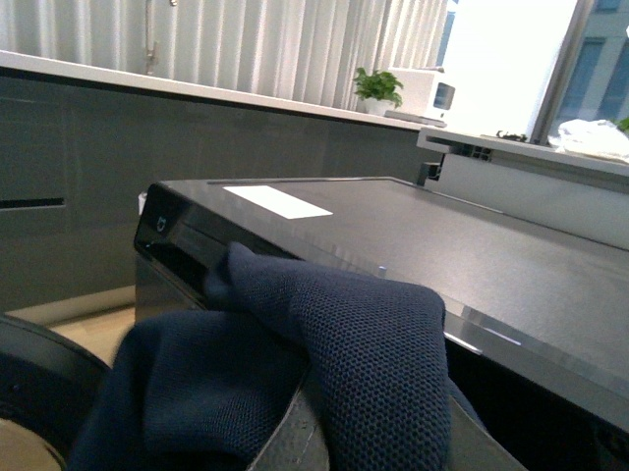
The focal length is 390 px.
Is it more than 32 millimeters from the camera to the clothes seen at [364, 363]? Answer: Yes.
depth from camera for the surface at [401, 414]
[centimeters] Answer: I'd estimate 6.2 centimeters.
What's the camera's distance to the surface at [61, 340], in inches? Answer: The camera is 18.4 inches from the surface at [61, 340].
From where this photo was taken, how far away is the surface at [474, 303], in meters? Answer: About 0.292 meters from the camera.
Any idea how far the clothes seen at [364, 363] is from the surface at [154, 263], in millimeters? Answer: The distance is about 406 millimeters.
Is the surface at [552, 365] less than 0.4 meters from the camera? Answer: Yes.
